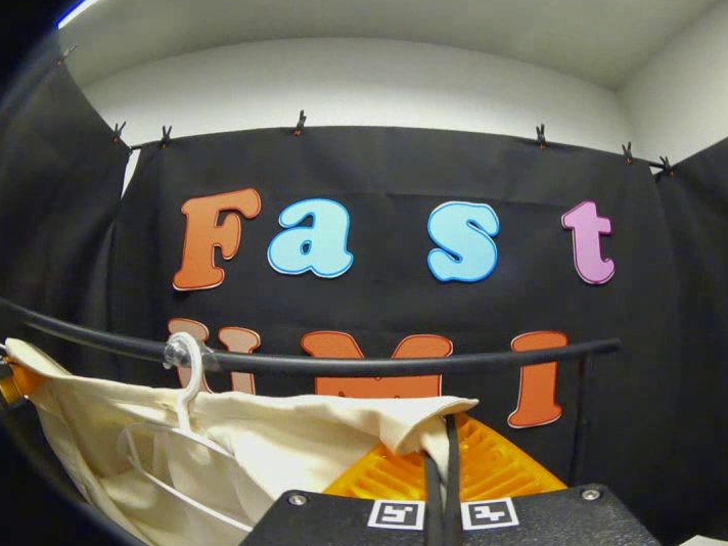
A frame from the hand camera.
[request] Judging from the image, how far is the surface at (285, 215) from the rail at (395, 366)? Give it in inches.
[reply] It's about 27.8 inches.
[request] please estimate depth for the rail at (395, 366)
Give it in inches.
[reply] About 10.2 inches.
[request] What distance is the surface at (597, 350) from the camera at? Give it in inches.
[reply] It's 11.5 inches away.
[request] what is distance of the surface at (381, 231) to the camera
Give it in inches.
[reply] Depth: 32.3 inches.
[request] Range to the surface at (470, 323)? Give it in inches.
[reply] Estimated at 29.0 inches.
[request] Which is more close to camera, the surface at (229, 86) or the surface at (514, 248)?
[reply] The surface at (514, 248) is the nearer one.
[request] Give me the range from the camera to the surface at (582, 231). Give it in inches.
[reply] That's 29.4 inches.
